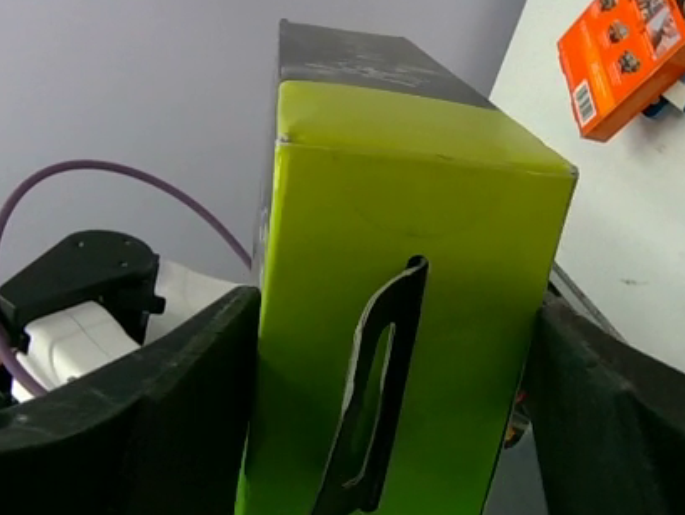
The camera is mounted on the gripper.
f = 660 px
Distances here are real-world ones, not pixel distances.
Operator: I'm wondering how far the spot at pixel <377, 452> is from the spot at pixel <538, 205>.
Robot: 56 millimeters
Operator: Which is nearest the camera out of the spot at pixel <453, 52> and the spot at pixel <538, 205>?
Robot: The spot at pixel <538, 205>
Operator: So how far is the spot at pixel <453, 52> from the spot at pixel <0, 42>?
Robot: 476 millimeters
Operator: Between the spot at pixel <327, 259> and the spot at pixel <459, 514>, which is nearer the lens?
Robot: The spot at pixel <327, 259>
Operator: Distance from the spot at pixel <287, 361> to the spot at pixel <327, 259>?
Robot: 21 millimeters
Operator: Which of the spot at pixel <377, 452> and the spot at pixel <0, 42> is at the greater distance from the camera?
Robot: The spot at pixel <0, 42>
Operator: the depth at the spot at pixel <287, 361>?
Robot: 123 millimeters
